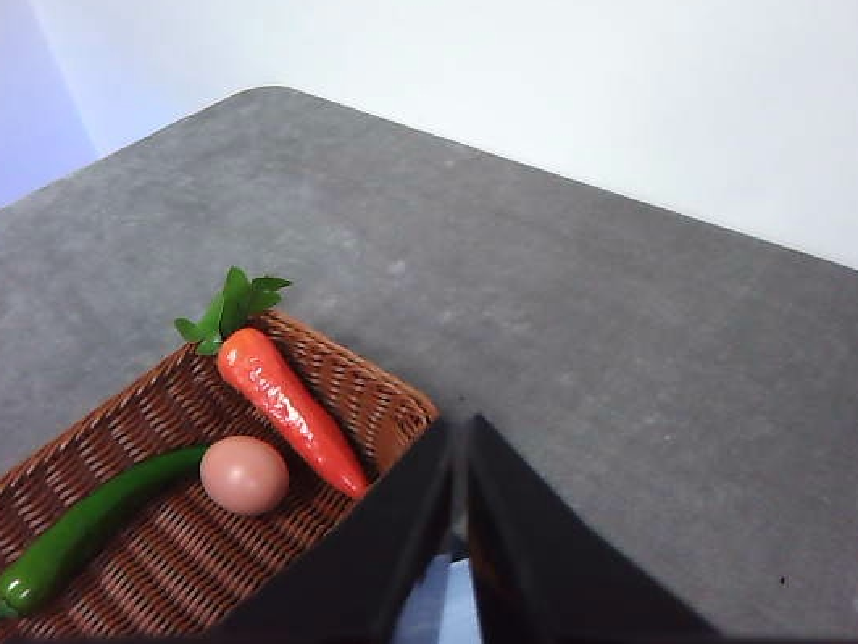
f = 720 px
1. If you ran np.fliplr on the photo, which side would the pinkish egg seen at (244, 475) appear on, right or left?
right
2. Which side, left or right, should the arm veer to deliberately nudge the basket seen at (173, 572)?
left
